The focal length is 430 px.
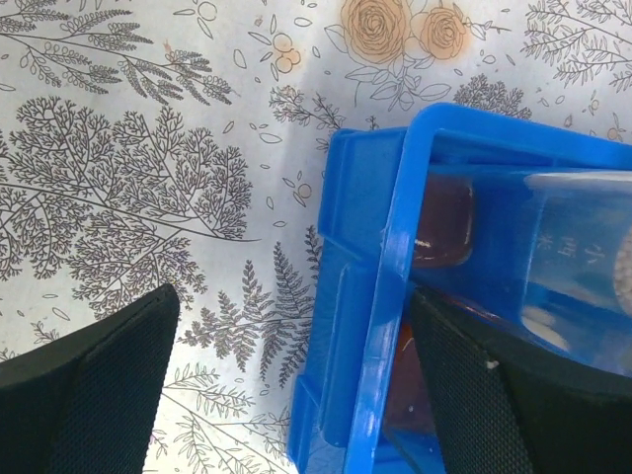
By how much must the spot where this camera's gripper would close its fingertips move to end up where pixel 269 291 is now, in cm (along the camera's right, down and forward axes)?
(-1.8, 0.9, 7.6)

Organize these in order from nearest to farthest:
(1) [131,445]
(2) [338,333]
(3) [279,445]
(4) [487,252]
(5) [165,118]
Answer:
1. (1) [131,445]
2. (2) [338,333]
3. (5) [165,118]
4. (4) [487,252]
5. (3) [279,445]

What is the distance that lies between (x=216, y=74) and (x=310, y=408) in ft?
0.56

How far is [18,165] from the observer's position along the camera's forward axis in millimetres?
175

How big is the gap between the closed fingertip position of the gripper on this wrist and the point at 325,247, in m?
0.08

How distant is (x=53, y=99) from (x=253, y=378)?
6.53 inches

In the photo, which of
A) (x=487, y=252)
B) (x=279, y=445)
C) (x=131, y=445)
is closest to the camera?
(x=131, y=445)

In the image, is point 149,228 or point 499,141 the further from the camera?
point 149,228

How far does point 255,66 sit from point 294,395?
0.17 metres

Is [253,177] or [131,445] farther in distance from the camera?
[253,177]

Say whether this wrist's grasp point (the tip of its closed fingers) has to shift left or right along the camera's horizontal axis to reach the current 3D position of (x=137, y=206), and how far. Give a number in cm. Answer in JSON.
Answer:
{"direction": "left", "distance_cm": 7.6}

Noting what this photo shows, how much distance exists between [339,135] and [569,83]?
16.2 centimetres

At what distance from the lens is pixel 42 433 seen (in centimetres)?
6.9

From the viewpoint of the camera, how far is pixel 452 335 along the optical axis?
0.11 meters

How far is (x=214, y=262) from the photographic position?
0.21 m

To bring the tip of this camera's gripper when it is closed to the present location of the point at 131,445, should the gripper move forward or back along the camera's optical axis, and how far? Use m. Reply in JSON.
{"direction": "back", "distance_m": 0.042}

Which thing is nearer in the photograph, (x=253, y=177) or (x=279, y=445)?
(x=253, y=177)

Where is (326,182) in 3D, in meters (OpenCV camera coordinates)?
(0.005, -0.028, 0.218)

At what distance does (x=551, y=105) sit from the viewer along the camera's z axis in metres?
0.27

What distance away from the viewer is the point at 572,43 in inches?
10.38

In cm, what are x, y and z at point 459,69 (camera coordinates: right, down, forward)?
(8.0, -9.3, 24.0)

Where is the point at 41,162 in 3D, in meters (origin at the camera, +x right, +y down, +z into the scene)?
(-0.118, -0.032, 0.178)

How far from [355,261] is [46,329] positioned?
145 millimetres

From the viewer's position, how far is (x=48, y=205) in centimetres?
18.2

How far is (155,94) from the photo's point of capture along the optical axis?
0.19 m

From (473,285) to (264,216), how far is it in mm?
114

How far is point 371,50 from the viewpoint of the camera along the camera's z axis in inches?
8.67
